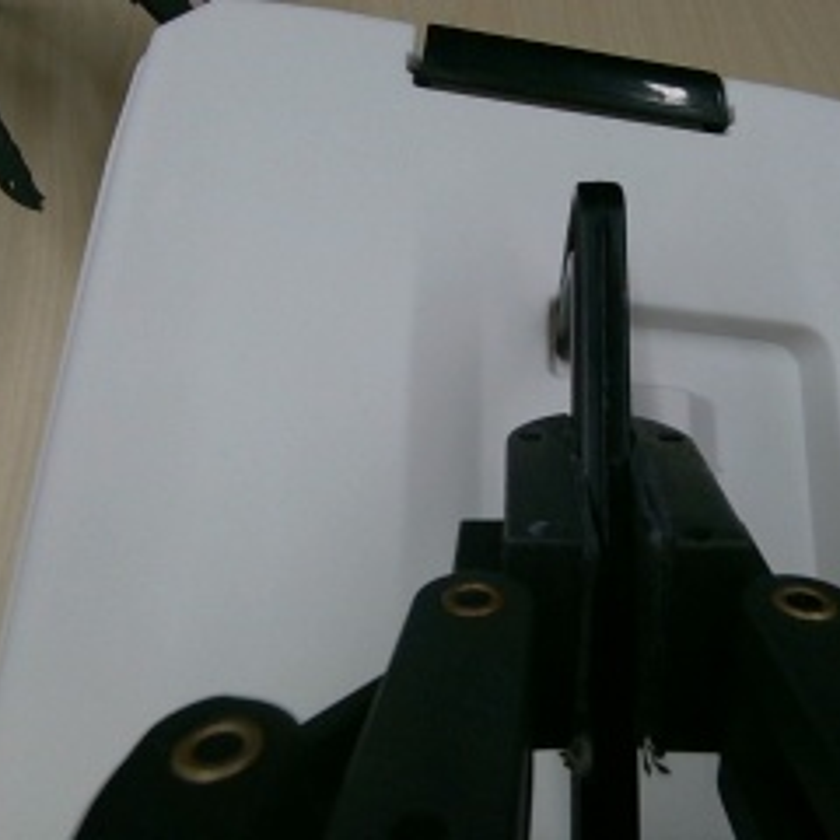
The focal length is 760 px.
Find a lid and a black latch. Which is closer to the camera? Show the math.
Lid: pixel (302, 435), depth ~ 11.1 cm
Black latch: pixel (572, 82), depth ~ 14.9 cm
Depths: 11.1 < 14.9
Closer to the camera: lid
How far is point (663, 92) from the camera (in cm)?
15.4
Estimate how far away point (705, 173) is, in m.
0.15
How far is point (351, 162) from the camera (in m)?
0.13
